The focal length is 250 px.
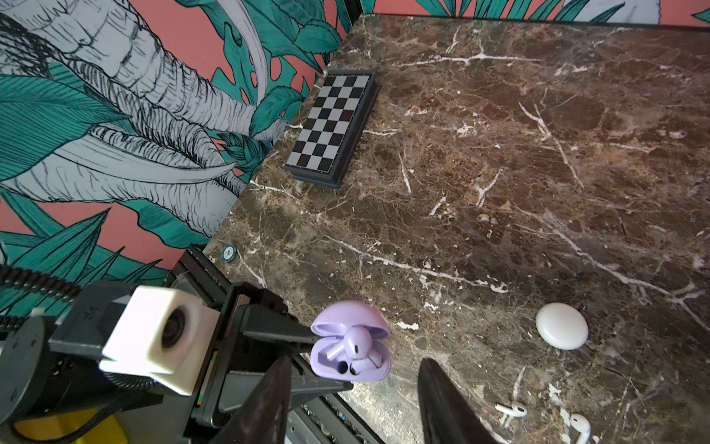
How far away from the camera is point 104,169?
42.8cm

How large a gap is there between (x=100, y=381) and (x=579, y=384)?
0.46 metres

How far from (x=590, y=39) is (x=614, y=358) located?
0.47m

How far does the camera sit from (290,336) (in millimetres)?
173

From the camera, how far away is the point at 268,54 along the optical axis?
56.4 centimetres

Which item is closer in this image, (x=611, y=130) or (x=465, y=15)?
(x=611, y=130)

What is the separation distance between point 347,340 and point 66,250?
573 millimetres

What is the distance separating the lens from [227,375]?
16.3cm

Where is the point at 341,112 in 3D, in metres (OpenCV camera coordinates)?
(-0.022, -0.225, 0.519)

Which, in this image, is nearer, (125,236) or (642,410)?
(642,410)

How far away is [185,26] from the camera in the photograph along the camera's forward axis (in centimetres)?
43.6

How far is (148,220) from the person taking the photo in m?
0.51

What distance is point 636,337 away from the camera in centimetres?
28.5

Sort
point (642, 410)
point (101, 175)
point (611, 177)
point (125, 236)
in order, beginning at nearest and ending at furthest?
point (642, 410) < point (611, 177) < point (101, 175) < point (125, 236)

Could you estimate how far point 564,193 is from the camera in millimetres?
358

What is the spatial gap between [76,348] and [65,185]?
46.6cm

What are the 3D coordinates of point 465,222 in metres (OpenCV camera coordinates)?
(0.180, -0.009, 0.394)

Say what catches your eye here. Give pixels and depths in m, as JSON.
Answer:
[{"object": "open lilac case", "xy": [351, 346], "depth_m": 0.139}]
